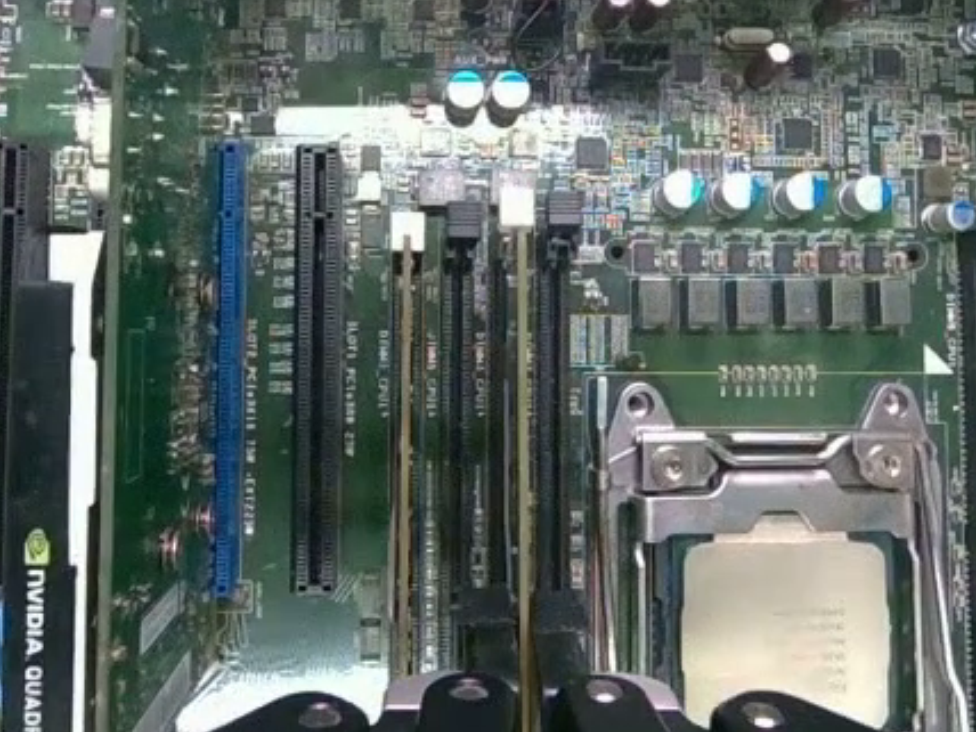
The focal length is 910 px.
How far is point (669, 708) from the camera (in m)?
0.11
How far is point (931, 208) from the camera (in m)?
0.20
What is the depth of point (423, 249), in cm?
17.3
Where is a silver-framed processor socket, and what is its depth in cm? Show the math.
Pixel: (787, 575)
Edges: (596, 563), (947, 571)
Size in pixels = √((947 - 596)² + (571 - 563)²) = 351 px
Real size ≈ 7.4 cm
Depth = focal length × real size / size in pixels = 910 × 7.4 / 351 = 19.2 cm
